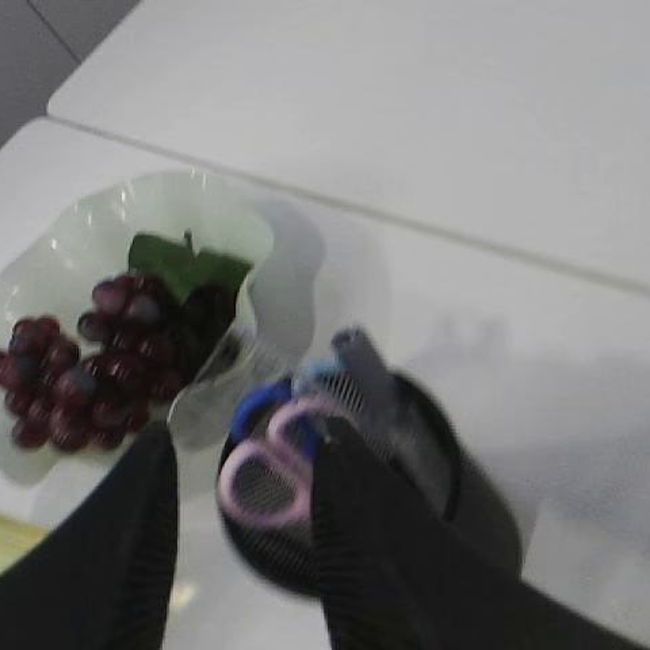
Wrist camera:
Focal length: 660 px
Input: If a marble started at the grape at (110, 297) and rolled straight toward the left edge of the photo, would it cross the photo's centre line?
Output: No
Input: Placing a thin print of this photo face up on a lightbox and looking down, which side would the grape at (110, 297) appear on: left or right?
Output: Left
